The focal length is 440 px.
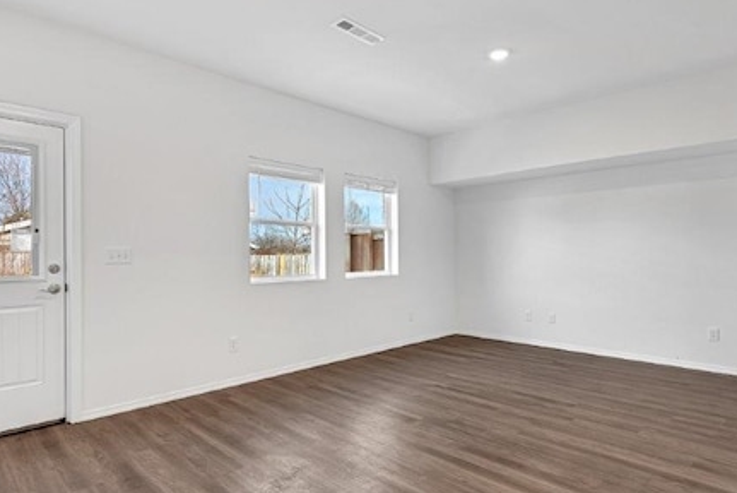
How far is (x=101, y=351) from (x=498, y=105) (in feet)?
14.2

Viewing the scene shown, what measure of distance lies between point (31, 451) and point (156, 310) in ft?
3.87

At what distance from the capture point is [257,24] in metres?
3.16

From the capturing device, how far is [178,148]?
3.80 m

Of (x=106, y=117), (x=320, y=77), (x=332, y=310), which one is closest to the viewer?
(x=106, y=117)

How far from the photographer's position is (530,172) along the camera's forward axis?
516 cm

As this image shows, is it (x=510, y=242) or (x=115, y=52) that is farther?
(x=510, y=242)

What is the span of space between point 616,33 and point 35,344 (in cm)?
467

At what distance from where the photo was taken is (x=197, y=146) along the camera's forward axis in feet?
12.8

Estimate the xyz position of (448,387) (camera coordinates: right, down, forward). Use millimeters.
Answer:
(735, 1268, 3924)

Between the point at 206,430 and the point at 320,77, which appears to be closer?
the point at 206,430

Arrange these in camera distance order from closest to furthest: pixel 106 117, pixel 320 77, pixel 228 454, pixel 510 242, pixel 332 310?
1. pixel 228 454
2. pixel 106 117
3. pixel 320 77
4. pixel 332 310
5. pixel 510 242

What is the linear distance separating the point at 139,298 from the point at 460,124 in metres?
4.00

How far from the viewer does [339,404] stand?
11.6 ft

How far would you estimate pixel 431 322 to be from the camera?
6.18 meters

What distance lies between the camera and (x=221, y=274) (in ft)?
13.3

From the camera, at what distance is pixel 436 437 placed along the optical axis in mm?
2852

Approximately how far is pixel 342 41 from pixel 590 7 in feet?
5.71

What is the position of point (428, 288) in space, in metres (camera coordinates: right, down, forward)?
(0.86, 0.59, 6.14)

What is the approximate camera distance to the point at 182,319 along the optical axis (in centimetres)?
380

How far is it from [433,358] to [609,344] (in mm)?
2038

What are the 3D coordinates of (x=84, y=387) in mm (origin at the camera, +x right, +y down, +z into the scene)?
(-2043, 1023, 3310)
